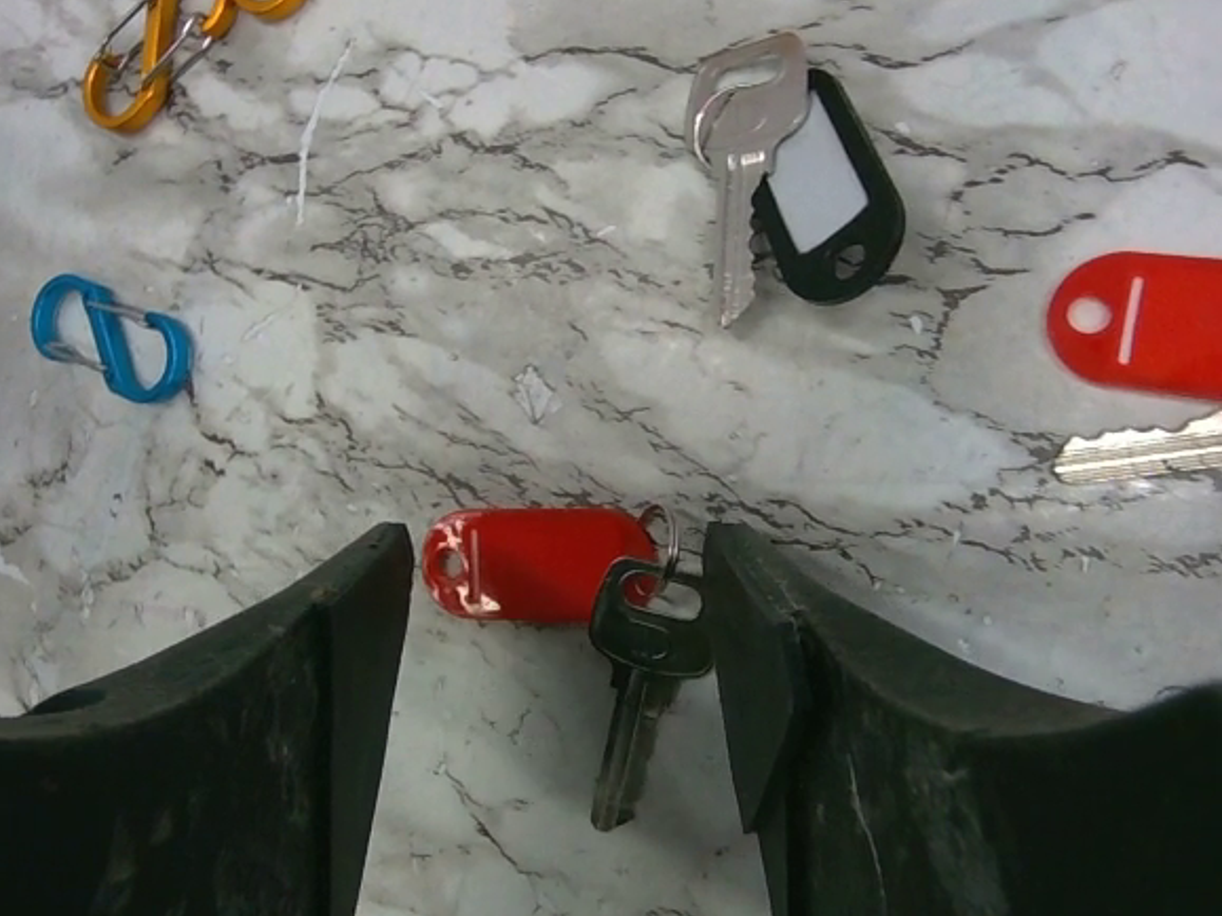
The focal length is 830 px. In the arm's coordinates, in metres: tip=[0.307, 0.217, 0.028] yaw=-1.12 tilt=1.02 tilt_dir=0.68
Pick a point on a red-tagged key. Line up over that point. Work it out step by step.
Red-tagged key: pixel (644, 665)
Going straight down, the gripper lands at: (575, 537)
Gap right in the image ≈ 0.013 m
Gap up in the image ≈ -0.023 m
Image right, in the arm's axes = (cos(yaw), sin(yaw)) = (cos(-1.12), sin(-1.12)) = (0.436, -0.900)
Image up, in the arm's axes = (-sin(yaw), cos(yaw)) = (0.900, 0.436)
Move = gap right · image right + gap up · image up = 0.013 · (0.436, -0.900) + (-0.023) · (0.900, 0.436) = (-0.015, -0.022) m
Target = tip + move = (0.307, 0.217) + (-0.015, -0.022) = (0.292, 0.195) m
Length of the move = √((-0.015)² + (-0.022)²) = 0.027 m
Already lined up (within 0.02 m)? 0.027 ≥ 0.02, so no
